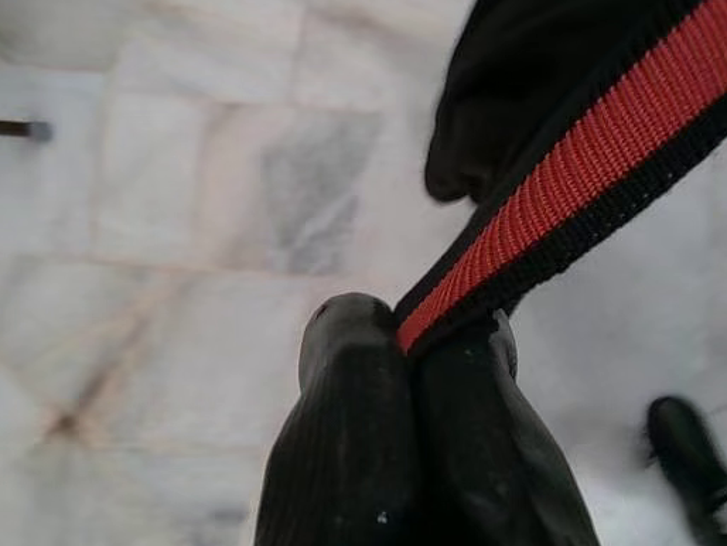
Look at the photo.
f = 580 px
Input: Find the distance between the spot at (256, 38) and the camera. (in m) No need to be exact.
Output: 0.83 metres from the camera.
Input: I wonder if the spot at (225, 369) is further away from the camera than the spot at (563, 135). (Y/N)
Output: Y
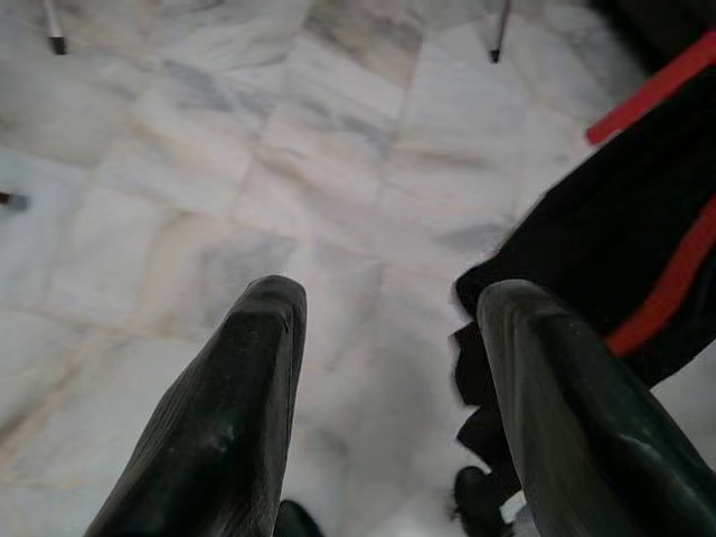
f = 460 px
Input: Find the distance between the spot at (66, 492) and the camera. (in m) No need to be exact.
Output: 0.64 metres from the camera.
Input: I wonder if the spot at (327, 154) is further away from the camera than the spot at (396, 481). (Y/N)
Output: Y
